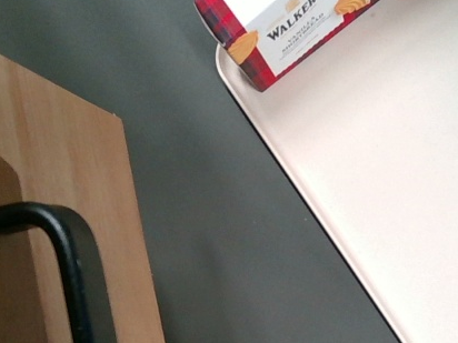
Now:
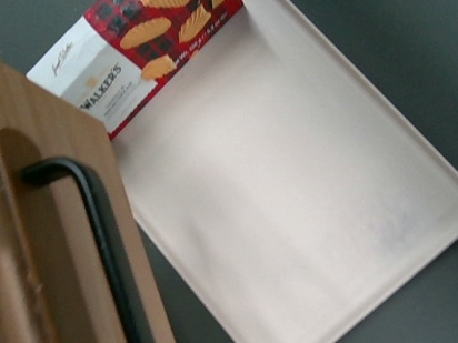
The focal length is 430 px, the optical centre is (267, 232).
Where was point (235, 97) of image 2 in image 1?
[439, 48]
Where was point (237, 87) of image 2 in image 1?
[444, 36]
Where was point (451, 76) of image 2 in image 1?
out of view
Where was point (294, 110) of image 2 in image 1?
out of view
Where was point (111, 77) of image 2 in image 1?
[311, 1]
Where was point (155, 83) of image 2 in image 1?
[341, 20]
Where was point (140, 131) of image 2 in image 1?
[308, 80]
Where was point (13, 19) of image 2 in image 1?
out of view
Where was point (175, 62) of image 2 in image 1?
out of view
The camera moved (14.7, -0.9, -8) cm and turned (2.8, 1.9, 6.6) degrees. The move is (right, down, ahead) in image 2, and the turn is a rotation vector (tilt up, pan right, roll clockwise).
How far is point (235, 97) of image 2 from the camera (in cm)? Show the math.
Same point in image 1: (439, 48)
Lens distortion: small
Corrected for the turn = (439, 48) rotated by (-2.8, -1.9, -6.6) degrees = (399, 57)
Shift in x = 399 - 235 = 164 px
Pixels from centre = 399 - 267 = 132 px
Depth = (focal length * move right - pixels from centre * move ahead) / shift = (430 * 14.7 - 132 * (-8)) / 164 = (6321 - (-1056)) / 164 = 7377 / 164 = 45.0 cm
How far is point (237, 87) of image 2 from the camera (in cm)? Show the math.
Same point in image 1: (444, 36)
Lens distortion: small
Corrected for the turn = (444, 36) rotated by (-2.8, -1.9, -6.6) degrees = (402, 46)
Shift in x = 402 - 237 = 165 px
Pixels from centre = 402 - 267 = 135 px
Depth = (focal length * move right - pixels from centre * move ahead) / shift = (430 * 14.7 - 135 * (-8)) / 165 = (6321 - (-1080)) / 165 = 7401 / 165 = 44.9 cm
